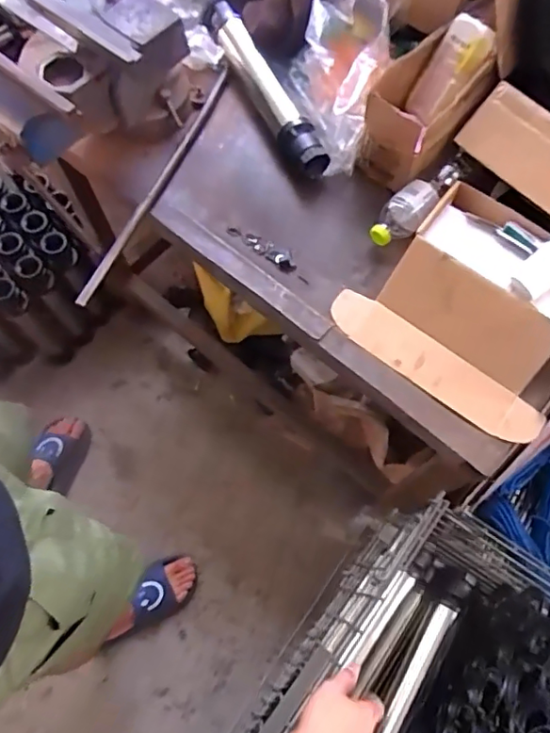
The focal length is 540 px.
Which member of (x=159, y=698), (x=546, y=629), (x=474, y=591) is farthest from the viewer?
(x=159, y=698)

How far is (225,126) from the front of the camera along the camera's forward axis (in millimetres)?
948

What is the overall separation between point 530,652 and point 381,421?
610mm

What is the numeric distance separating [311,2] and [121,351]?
3.318ft

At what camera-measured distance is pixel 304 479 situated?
1403 mm

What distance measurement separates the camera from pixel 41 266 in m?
1.289

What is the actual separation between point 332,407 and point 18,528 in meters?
0.863

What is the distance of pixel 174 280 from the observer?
169.0 centimetres

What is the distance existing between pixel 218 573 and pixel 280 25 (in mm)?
1179

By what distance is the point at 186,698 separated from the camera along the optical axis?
127.7 cm

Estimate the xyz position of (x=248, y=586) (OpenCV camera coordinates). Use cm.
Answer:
(-6.2, 54.1, 133.5)

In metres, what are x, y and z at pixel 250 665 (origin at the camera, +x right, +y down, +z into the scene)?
(-0.056, 0.721, 1.307)

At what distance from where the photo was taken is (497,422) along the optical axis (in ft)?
2.518

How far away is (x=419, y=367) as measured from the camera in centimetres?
79.8

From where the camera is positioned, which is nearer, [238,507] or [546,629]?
[546,629]

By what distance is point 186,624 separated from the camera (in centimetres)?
137.2

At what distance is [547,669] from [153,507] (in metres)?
1.000

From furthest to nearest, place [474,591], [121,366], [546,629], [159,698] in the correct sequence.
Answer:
[121,366]
[159,698]
[474,591]
[546,629]

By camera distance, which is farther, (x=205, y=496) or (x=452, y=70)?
(x=205, y=496)

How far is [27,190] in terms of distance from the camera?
135.9cm

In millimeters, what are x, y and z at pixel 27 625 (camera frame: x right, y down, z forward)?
(-235, 249, 538)

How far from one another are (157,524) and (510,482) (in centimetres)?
89.4

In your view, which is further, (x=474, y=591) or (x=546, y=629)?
(x=474, y=591)
